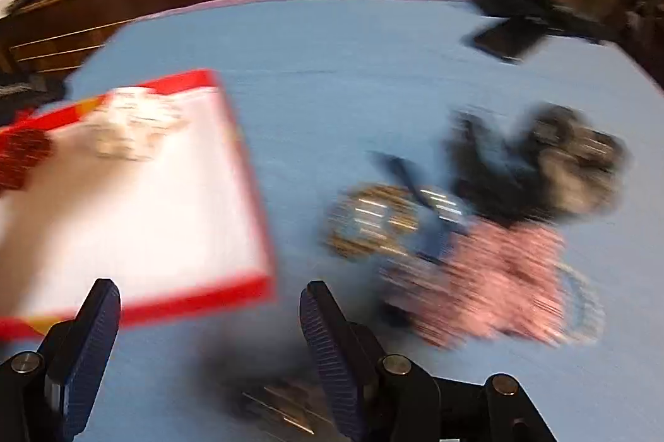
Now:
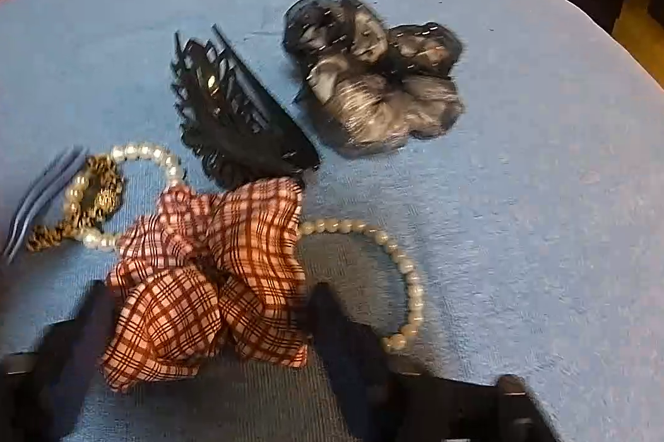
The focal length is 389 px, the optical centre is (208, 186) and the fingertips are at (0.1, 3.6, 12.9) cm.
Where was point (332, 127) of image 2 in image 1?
[553, 197]
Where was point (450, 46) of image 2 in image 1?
[622, 153]
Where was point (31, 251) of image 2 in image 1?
[340, 255]
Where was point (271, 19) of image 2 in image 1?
[488, 97]
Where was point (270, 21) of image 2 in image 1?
[488, 99]
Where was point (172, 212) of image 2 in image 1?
[494, 239]
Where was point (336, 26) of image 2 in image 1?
[559, 127]
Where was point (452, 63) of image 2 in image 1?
[622, 166]
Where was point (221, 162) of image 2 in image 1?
[491, 209]
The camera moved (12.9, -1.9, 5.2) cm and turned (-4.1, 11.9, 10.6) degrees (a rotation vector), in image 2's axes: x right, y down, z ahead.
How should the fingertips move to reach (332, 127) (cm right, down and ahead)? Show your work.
In image 1: (553, 197)
Lens distortion: too large to triangulate
Depth by eye: about 17.5 cm
Right of the camera: about 5.8 cm
Down from the camera: about -2.8 cm
Offset = (right, down, depth) - fingertips = (5.8, -2.8, 17.5) - (0.1, 3.6, 12.9) = (5.7, -6.4, 4.6) cm
Between the fingers? no
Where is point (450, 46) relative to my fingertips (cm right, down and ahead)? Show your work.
In image 1: (622, 153)
Lens distortion: too large to triangulate
Depth by eye: about 15.1 cm
Right of the camera: about 11.6 cm
Down from the camera: about -6.7 cm
Offset = (right, down, depth) - fingertips = (11.6, -6.7, 15.1) - (0.1, 3.6, 12.9) = (11.5, -10.3, 2.2) cm
Between the fingers? no
